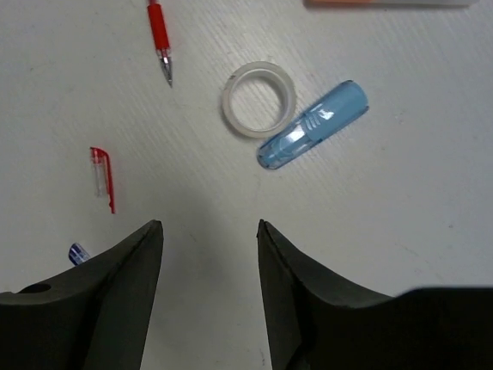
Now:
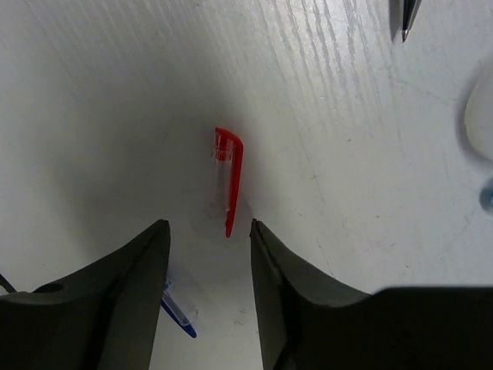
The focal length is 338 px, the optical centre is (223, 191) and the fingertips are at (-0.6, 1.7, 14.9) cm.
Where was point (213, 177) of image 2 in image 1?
[96, 175]
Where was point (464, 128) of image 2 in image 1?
[228, 121]
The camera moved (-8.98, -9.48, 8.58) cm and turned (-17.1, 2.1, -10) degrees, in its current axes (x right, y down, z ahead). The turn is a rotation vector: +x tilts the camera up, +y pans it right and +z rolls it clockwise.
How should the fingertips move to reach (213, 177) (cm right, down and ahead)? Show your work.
Match in image 1: (96, 175)
Lens distortion: small
Without the rotation = (96, 175) rotated by (17.1, -2.1, 10) degrees = (86, 43)
Disparity in y = 43 - 177 = -134 px
Pixels from centre = 43 - 191 = -148 px
Depth = (focal length × move down - pixels from centre × move ahead) / disparity = (338 × (-9.48) - (-148) × 8.58) / (-134) = (-3204.24 - (-1269.84)) / (-134) = -1934.4 / (-134) = 14.4 cm
Right of the camera = (x - centre x) × depth / focal length = (213 - 223) × 14.4 / 338 = -0.4 cm
Down from the camera = (y - centre y) × depth / focal length = (177 - 191) × 14.4 / 338 = -0.6 cm
From the fingertips = (right, down, depth) - fingertips = (-0.4, -0.6, 14.4) - (-0.6, 1.7, 14.9) = (0.2, -2.3, -0.5) cm
Would closing now pinch that exact spot? no
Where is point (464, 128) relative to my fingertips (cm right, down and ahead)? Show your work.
Match in image 1: (228, 121)
Lens distortion: small
Without the rotation = (228, 121) rotated by (17.1, -2.1, 10) degrees = (238, 7)
Disparity in x = 238 - 464 = -226 px
Pixels from centre = 238 - 223 = 15 px
Depth = (focal length × move right - pixels from centre × move ahead) / disparity = (338 × (-8.98) - 15 × 8.58) / (-226) = (-3035.24 - 128.7) / (-226) = -3163.94 / (-226) = 14.0 cm
Right of the camera = (x - centre x) × depth / focal length = (464 - 223) × 14.0 / 338 = 10.0 cm
Down from the camera = (y - centre y) × depth / focal length = (128 - 191) × 14.0 / 338 = -2.6 cm
From the fingertips = (right, down, depth) - fingertips = (10.0, -2.6, 14.0) - (-0.6, 1.7, 14.9) = (10.6, -4.3, -0.9) cm
Would closing now pinch that exact spot? no
